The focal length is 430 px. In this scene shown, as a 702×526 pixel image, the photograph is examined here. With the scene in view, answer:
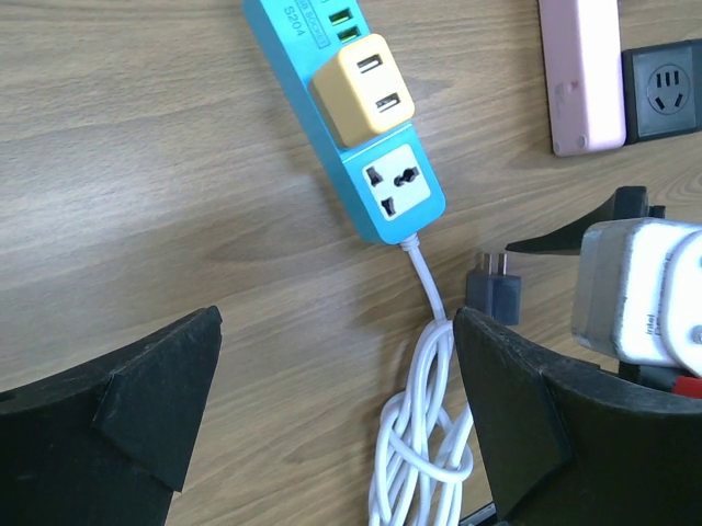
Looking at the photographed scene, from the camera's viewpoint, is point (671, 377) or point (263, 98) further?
point (263, 98)

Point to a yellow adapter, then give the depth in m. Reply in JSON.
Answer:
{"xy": [362, 88], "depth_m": 0.183}

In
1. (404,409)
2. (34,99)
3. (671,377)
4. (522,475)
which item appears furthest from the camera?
(404,409)

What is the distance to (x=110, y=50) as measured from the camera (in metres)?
0.211

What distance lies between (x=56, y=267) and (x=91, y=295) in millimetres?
21

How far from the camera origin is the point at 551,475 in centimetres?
8.0

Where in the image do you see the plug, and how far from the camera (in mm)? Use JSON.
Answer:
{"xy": [494, 294], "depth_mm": 283}

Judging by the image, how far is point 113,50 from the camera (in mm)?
212

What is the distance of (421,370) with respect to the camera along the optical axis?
0.263 meters

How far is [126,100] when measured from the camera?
0.709 feet

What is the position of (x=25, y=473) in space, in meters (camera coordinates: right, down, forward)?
(-0.048, 0.030, 0.063)

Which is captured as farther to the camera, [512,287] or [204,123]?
[512,287]

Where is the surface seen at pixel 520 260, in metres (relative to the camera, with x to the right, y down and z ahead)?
(0.125, -0.007, 0.321)

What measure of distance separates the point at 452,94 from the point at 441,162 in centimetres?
4.6

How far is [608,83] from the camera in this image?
272 mm

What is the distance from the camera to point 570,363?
0.093 metres

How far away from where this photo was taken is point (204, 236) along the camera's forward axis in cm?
23.7

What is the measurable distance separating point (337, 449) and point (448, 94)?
0.246 meters

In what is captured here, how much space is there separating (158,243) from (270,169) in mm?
74
